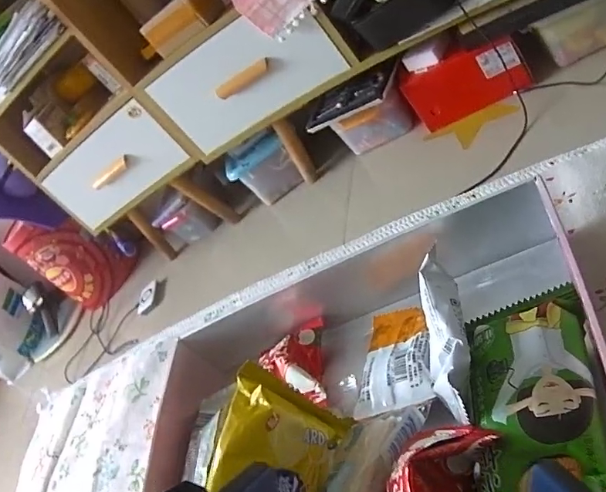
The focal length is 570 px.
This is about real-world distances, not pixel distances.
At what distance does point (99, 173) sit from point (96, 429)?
81.8 centimetres

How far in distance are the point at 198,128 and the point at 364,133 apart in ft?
1.00

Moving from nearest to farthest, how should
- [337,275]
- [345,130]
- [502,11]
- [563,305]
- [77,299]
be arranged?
[563,305] < [337,275] < [502,11] < [345,130] < [77,299]

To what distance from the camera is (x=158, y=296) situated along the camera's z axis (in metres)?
1.25

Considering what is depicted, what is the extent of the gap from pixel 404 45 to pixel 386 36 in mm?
34

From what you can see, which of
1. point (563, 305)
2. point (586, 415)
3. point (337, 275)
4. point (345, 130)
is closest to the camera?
point (586, 415)

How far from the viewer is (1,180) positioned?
1222 mm

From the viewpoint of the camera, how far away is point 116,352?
1246mm

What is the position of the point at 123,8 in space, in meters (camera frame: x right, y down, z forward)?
(-0.364, -0.471, 1.032)

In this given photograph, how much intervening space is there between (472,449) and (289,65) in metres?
0.87

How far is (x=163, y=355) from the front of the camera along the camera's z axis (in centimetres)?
43.1

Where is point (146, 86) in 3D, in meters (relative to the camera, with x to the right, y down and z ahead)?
(-0.290, -0.293, 1.003)

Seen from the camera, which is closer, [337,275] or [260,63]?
[337,275]

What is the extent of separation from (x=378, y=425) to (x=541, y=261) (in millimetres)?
116

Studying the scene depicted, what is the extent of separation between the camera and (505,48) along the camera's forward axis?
2.868ft

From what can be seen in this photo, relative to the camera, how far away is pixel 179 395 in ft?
1.07

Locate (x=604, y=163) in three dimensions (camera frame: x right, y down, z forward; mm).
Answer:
(162, -50, 284)

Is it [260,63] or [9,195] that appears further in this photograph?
[9,195]

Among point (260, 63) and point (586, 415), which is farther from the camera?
point (260, 63)

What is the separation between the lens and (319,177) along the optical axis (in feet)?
3.71

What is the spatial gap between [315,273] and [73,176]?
3.303ft

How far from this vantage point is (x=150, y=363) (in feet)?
1.42

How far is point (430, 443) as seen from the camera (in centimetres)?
17.8
